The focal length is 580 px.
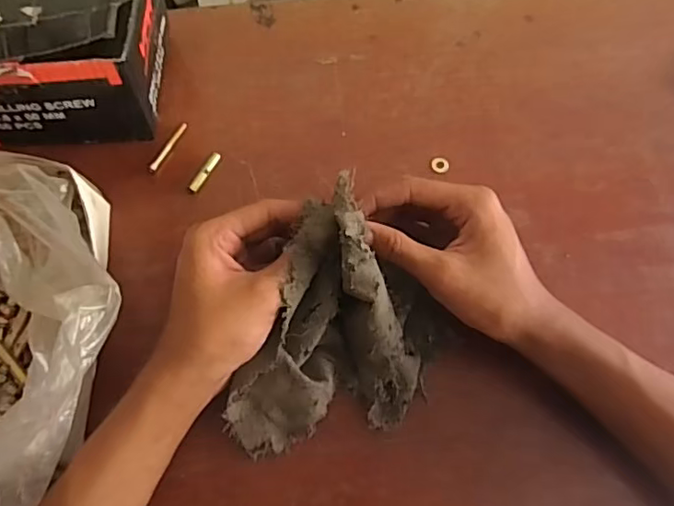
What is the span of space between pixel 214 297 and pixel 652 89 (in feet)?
1.32

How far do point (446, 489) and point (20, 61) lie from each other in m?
0.39

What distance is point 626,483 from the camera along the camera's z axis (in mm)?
377

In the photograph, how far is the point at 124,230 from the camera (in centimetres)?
43.2

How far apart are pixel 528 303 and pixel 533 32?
0.28 meters

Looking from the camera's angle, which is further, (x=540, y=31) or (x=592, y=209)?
(x=540, y=31)

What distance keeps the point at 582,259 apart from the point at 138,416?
326 mm

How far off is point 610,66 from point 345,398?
35.7 cm

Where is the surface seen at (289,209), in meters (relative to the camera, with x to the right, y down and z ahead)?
(-0.030, -0.027, 0.366)

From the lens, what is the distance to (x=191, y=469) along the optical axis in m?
0.37

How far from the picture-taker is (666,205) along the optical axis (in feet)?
1.48

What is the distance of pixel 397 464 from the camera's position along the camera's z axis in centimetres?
37.7

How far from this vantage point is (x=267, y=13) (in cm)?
51.8

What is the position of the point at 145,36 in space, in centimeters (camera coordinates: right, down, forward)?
(-14.1, -15.8, 42.4)

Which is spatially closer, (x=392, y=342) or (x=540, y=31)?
(x=392, y=342)

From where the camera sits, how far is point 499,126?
47.8 centimetres

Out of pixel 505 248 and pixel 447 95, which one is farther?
pixel 447 95

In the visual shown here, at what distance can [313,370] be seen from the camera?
0.39 meters

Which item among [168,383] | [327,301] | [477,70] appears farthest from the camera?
[477,70]

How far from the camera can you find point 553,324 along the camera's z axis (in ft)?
1.16

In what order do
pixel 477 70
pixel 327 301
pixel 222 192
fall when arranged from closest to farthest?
1. pixel 327 301
2. pixel 222 192
3. pixel 477 70

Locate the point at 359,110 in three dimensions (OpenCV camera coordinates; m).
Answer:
(0.019, -0.118, 0.481)

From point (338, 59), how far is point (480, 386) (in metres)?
0.29
